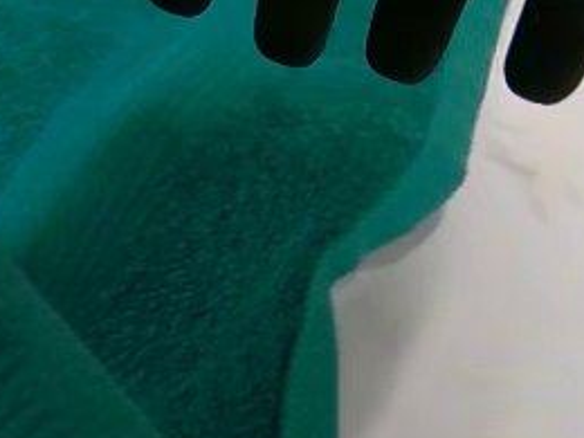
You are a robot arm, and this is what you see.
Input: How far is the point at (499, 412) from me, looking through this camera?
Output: 22.7 centimetres
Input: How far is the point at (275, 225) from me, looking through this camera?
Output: 22.8 centimetres
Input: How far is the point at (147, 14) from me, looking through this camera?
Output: 25.7 centimetres
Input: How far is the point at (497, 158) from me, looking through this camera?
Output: 29.3 centimetres
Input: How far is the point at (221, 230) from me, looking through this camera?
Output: 22.1 centimetres
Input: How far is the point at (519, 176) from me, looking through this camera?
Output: 29.4 centimetres
